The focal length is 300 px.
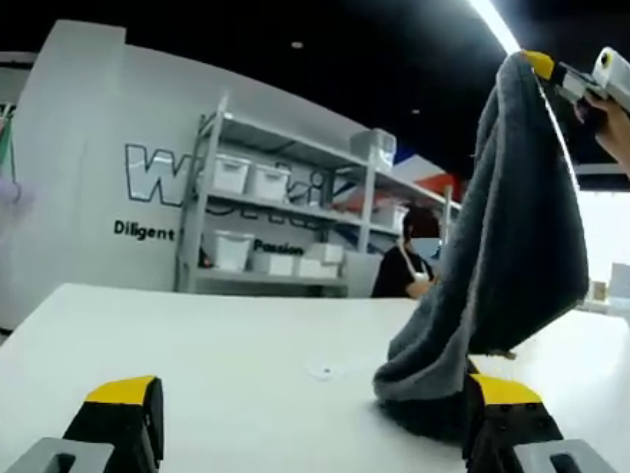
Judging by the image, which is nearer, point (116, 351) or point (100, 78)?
point (116, 351)

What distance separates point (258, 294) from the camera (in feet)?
9.178

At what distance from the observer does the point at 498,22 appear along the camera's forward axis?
4.509 feet

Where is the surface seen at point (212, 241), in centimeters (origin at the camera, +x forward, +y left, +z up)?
(237.4, 83.2, -3.7)

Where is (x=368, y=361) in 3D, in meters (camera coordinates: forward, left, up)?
(0.491, -0.094, -0.217)

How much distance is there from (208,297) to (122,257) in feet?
5.571

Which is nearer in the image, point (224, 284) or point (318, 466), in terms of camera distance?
point (318, 466)

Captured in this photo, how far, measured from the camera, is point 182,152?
2.372 meters

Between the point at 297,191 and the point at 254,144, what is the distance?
0.723m

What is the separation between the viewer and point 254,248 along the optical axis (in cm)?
282.1

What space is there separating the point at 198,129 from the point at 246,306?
2.139 meters

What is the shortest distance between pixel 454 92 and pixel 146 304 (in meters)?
3.247

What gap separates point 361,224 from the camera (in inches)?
107.18

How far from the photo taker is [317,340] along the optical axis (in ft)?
1.948

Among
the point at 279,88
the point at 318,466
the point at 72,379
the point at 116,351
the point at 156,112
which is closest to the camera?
the point at 318,466

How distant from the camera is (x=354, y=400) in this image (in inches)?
13.40

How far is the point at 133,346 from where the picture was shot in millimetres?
385

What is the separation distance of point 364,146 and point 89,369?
3123 mm

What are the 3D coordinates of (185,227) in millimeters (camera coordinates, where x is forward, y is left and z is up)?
(2392, 1088, 84)

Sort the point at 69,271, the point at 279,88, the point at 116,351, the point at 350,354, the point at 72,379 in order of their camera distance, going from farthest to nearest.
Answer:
the point at 279,88 → the point at 69,271 → the point at 350,354 → the point at 116,351 → the point at 72,379

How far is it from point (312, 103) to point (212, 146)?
1733 millimetres

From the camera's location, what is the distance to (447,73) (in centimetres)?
241.4

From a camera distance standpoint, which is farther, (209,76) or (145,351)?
(209,76)
